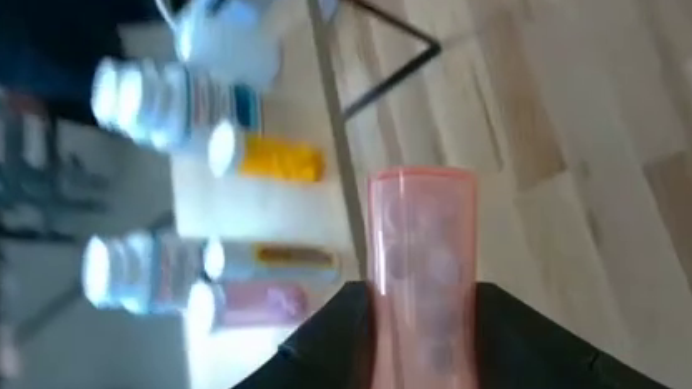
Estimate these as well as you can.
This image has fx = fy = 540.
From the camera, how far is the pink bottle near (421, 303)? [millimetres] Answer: 97 mm
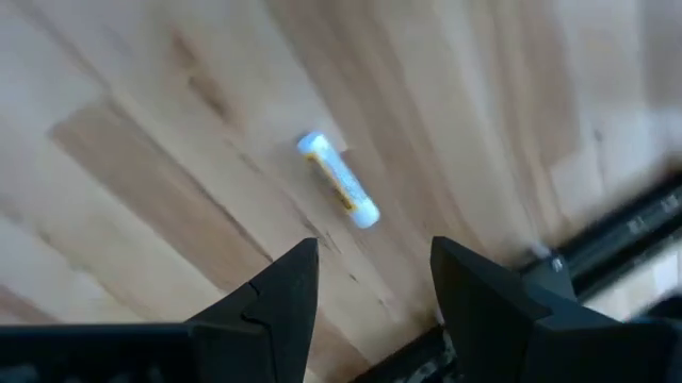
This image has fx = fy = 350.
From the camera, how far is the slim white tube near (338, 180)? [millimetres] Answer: 221 mm
